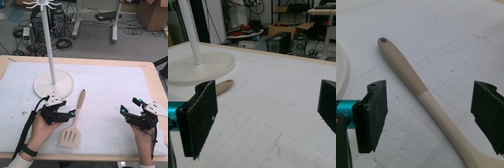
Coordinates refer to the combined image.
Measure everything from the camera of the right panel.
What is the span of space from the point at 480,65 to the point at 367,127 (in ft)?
0.673

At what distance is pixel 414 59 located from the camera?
8.82 inches

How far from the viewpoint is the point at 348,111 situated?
0.245ft

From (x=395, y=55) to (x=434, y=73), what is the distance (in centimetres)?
6.0

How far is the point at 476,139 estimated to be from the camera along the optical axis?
15.7 centimetres

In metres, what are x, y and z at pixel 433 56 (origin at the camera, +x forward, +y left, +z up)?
(0.233, -0.021, 0.042)

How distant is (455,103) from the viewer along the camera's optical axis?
18.3 cm

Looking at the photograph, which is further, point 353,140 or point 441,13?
point 441,13

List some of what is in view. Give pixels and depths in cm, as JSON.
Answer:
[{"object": "handle", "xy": [421, 91], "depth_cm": 17.4}]

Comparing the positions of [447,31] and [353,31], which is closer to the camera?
[353,31]

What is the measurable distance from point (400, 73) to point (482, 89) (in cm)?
11.6

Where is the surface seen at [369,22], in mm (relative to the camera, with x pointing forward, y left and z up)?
(274, 93, 113)

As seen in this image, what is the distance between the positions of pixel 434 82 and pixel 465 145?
8.6 centimetres

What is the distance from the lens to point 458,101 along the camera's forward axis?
186mm

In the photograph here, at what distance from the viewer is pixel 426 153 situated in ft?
0.469

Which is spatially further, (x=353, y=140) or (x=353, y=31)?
(x=353, y=31)

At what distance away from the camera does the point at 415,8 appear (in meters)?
0.327

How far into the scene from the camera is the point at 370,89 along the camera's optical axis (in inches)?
3.48
